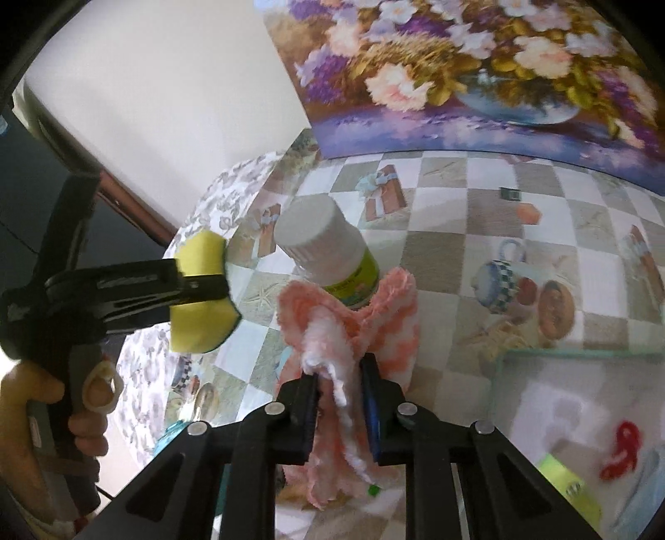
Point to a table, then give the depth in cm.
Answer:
(449, 258), 22.1 cm

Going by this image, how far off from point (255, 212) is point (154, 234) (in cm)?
123.5

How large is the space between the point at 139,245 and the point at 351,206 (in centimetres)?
133.5

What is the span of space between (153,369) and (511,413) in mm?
489

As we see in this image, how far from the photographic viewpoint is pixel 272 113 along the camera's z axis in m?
0.42

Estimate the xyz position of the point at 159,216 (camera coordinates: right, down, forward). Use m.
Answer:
(-0.987, -0.424, 1.125)

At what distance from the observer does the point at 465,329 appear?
0.617 ft

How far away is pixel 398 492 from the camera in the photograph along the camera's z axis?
149 millimetres

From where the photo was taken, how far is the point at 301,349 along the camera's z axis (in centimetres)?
11.3

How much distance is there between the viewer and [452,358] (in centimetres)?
18.3

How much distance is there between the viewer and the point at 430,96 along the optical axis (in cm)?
23.3

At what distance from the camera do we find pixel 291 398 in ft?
0.28

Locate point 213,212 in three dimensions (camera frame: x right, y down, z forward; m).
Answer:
(-0.264, -0.173, 0.483)

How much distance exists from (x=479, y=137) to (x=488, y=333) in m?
0.25

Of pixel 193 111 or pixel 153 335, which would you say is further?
pixel 193 111

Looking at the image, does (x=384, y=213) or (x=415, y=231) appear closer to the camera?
(x=415, y=231)

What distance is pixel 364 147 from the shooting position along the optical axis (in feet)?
1.11

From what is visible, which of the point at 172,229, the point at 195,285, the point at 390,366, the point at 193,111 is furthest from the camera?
the point at 172,229
